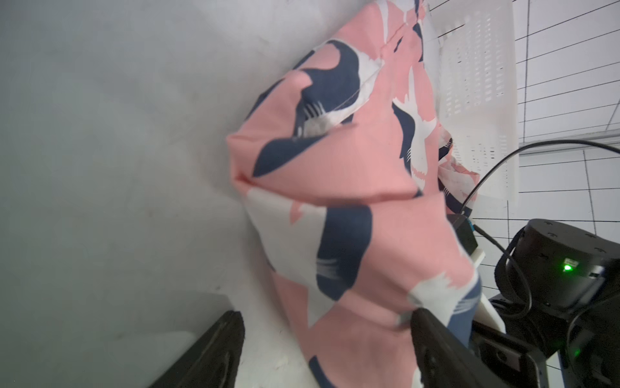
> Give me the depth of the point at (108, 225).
Approximately 68 millimetres
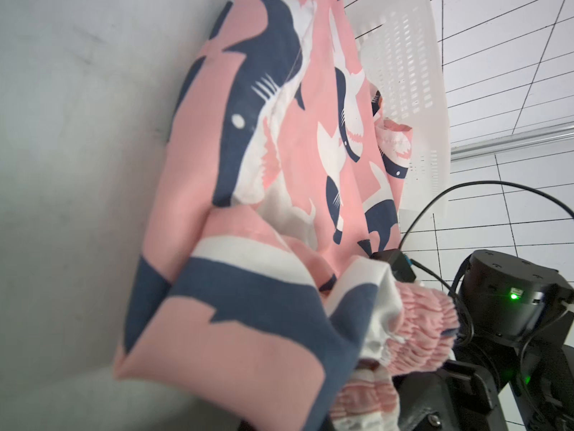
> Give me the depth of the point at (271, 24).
Approximately 89 millimetres
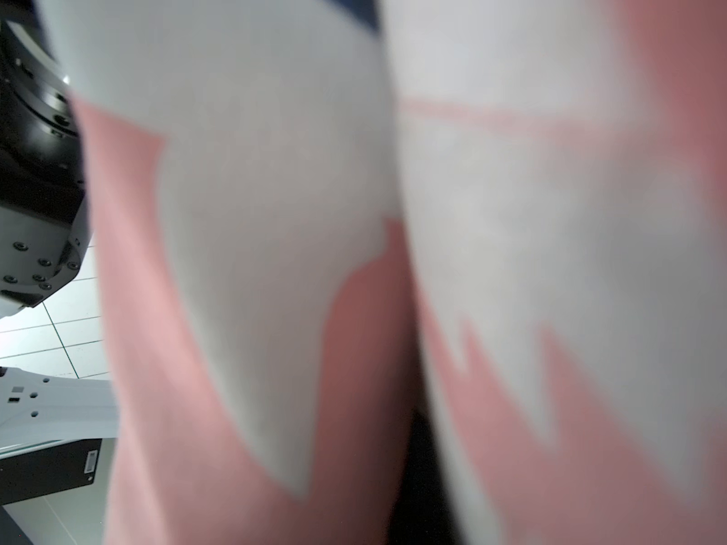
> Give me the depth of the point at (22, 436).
Approximately 243 millimetres
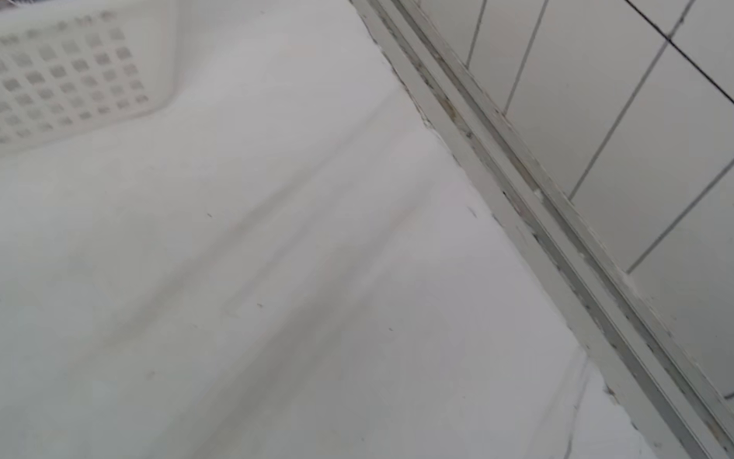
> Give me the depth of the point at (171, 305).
Approximately 266 millimetres
